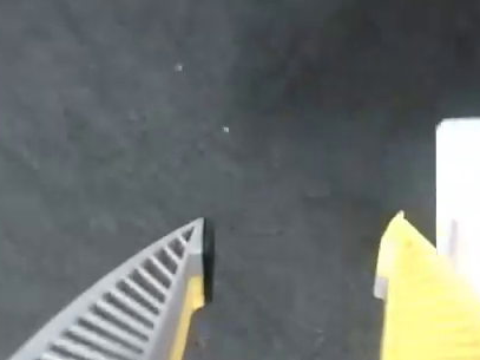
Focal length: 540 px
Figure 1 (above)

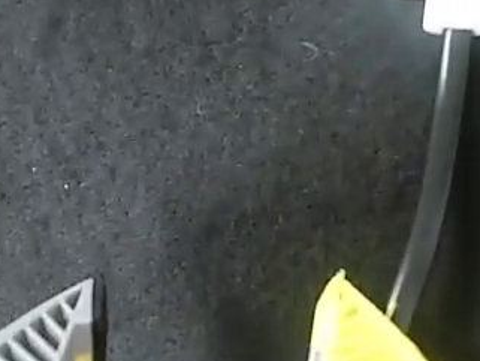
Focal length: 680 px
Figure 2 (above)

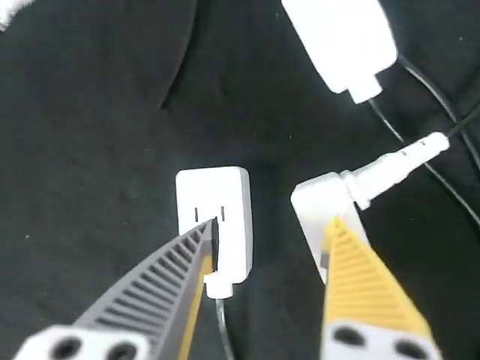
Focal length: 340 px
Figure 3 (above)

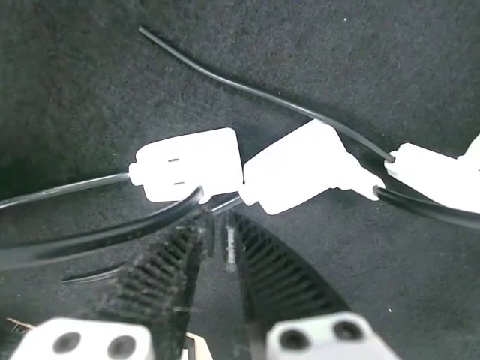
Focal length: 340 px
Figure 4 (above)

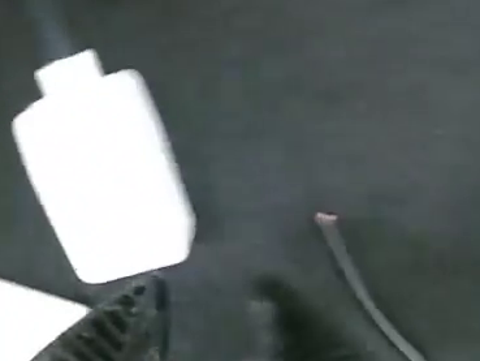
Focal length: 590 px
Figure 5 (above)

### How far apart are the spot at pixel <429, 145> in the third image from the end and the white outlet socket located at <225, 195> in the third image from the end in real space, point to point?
8.0 centimetres

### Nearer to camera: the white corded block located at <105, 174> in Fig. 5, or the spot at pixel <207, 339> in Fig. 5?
the white corded block located at <105, 174> in Fig. 5

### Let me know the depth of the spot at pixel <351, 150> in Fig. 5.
16.0 centimetres

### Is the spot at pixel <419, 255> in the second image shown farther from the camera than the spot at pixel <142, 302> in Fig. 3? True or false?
true

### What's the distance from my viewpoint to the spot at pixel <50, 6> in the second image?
15.8 centimetres

